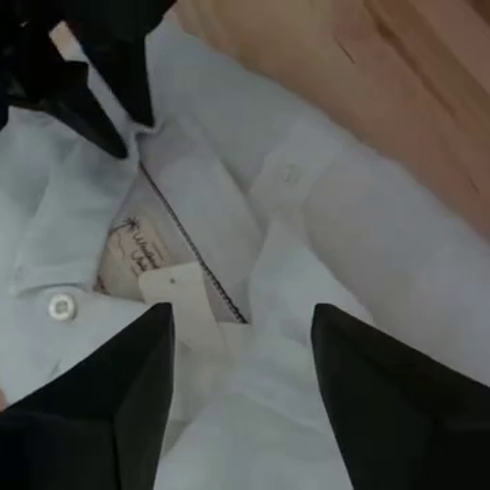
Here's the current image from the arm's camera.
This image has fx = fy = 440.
The side offset from the fingertips to the white button at (60,308) works out to 87 mm to the left.
Seen from the camera, the white button at (60,308) lies at a depth of 237 mm.
